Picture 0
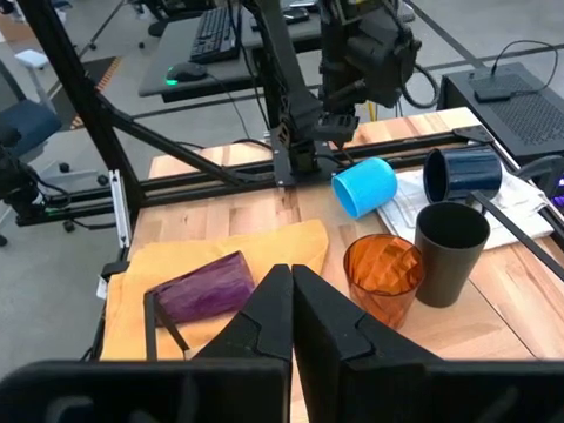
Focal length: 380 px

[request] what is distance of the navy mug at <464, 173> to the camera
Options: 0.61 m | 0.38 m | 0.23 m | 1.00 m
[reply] 0.61 m
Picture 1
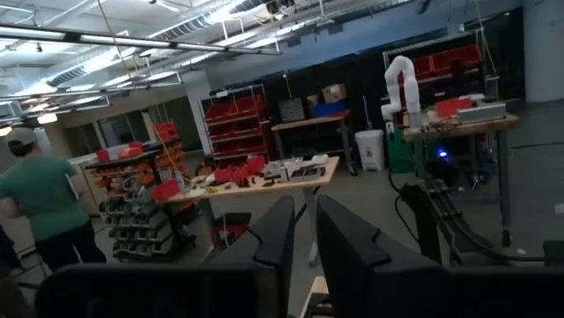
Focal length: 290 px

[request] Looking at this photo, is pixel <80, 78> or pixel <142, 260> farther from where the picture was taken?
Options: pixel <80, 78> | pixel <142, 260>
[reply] pixel <80, 78>
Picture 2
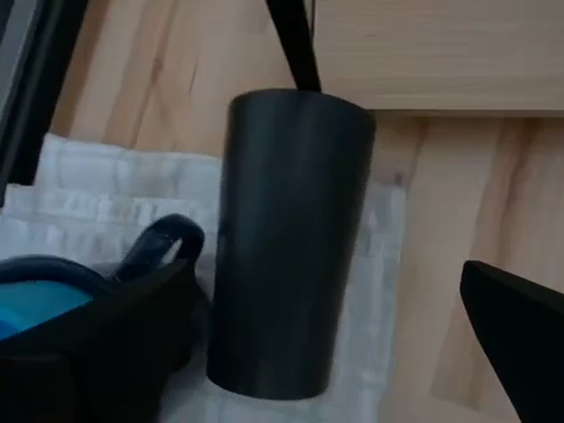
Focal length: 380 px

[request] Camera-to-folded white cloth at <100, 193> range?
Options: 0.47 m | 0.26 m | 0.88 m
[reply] 0.26 m
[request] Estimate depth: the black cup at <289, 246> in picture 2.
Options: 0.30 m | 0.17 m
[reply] 0.17 m
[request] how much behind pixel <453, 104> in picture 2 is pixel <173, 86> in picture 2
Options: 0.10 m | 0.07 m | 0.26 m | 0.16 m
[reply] 0.07 m
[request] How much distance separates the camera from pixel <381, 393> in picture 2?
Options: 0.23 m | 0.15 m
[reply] 0.23 m
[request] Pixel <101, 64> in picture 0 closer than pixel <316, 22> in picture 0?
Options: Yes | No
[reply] No
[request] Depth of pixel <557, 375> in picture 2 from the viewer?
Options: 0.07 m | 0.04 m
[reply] 0.07 m
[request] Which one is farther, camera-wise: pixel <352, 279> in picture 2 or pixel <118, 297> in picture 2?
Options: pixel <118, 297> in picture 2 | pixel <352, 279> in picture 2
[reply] pixel <352, 279> in picture 2
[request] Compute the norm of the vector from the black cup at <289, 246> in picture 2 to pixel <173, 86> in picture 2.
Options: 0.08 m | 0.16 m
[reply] 0.16 m
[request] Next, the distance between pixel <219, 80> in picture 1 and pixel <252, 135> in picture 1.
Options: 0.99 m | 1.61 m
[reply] 1.61 m
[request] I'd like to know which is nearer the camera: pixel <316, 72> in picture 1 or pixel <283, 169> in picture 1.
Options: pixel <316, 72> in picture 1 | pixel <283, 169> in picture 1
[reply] pixel <283, 169> in picture 1
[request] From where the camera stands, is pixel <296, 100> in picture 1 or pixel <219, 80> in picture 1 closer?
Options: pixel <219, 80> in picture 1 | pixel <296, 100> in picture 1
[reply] pixel <296, 100> in picture 1
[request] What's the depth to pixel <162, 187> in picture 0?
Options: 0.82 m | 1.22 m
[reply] 0.82 m
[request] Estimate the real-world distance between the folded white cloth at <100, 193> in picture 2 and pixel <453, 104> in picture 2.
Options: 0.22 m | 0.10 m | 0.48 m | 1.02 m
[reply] 0.22 m
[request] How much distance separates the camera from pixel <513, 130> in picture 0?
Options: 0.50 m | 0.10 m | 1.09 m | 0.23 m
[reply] 1.09 m
